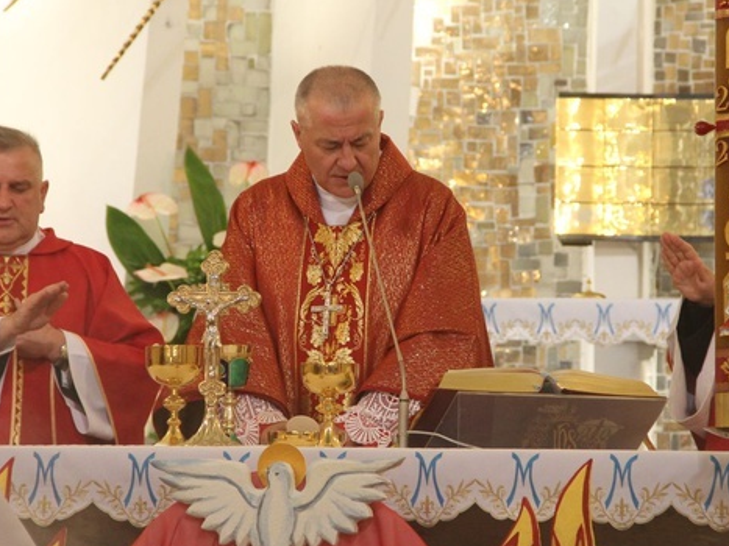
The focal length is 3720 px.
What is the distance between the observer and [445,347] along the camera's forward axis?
975 cm

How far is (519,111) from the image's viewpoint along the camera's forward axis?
1928 cm

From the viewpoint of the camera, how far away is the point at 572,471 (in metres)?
7.32

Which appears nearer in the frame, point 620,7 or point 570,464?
point 570,464

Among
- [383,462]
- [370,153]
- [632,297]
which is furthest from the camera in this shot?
[632,297]

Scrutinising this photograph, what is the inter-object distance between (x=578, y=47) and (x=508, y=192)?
0.86m

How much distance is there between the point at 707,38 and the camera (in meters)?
19.2

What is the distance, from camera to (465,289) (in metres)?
10.1

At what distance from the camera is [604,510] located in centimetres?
734

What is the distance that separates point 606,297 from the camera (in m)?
17.2

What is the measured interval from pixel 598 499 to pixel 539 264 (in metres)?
11.7

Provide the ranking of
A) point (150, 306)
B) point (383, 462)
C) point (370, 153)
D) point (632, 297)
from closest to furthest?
point (383, 462) → point (370, 153) → point (150, 306) → point (632, 297)

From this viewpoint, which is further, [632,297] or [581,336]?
[632,297]

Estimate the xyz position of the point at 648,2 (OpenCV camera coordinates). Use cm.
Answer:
(148, -141, 1931)

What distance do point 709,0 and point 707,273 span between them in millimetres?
10589

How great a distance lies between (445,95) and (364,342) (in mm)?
9062

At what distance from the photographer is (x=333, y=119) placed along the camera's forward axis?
10006 mm

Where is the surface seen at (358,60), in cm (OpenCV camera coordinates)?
(-3, -105, 1834)

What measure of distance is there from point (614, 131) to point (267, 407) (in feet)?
26.2

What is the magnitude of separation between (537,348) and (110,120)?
262 centimetres

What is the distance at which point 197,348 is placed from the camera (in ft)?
27.8

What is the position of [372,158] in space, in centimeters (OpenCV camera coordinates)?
(2, -31, 1022)

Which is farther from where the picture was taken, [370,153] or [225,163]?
[225,163]
